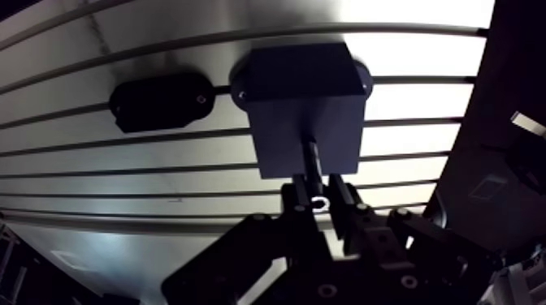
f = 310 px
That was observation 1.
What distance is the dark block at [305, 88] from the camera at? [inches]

7.5

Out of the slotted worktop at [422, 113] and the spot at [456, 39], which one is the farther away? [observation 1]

slotted worktop at [422, 113]

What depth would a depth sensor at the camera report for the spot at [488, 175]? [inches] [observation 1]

69.9

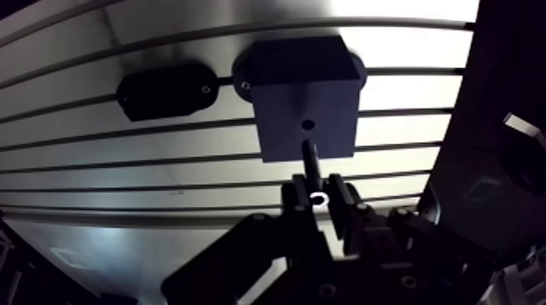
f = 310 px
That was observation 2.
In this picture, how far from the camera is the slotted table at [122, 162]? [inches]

14.7

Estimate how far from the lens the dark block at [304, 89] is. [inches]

8.0

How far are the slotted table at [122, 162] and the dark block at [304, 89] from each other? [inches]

10.8

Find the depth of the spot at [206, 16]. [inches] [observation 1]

8.5

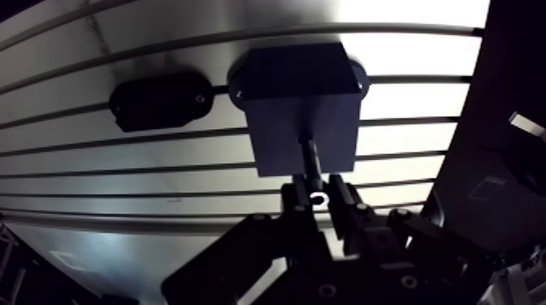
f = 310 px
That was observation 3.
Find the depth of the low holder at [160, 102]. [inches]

10.3

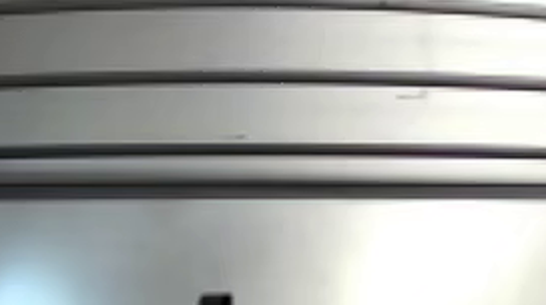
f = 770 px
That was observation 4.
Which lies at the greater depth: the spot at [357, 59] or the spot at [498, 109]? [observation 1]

spot at [498, 109]

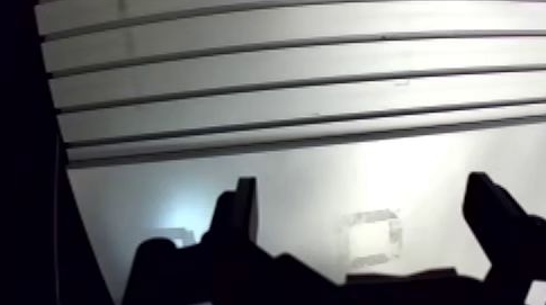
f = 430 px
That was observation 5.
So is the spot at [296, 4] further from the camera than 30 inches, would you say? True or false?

false

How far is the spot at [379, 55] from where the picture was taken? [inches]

20.2

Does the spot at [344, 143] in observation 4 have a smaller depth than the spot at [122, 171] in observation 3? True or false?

false

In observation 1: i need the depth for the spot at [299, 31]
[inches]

8.9

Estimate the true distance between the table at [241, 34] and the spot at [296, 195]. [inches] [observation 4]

4.5

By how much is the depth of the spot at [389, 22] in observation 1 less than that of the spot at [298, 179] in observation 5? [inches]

13.7

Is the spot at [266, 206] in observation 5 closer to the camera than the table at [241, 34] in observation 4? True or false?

false

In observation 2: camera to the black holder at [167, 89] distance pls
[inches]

10.6

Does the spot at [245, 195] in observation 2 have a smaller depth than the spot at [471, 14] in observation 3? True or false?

false

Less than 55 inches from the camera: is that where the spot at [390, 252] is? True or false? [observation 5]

true

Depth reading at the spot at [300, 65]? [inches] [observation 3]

8.3

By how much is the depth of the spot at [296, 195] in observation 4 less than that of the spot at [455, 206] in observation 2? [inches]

61.6

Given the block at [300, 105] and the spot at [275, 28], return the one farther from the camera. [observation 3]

spot at [275, 28]

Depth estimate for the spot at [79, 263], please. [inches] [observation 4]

20.7

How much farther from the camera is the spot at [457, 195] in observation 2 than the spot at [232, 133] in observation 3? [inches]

65.3

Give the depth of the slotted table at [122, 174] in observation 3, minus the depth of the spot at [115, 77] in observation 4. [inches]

-5.2

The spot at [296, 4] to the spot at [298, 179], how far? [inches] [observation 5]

8.8

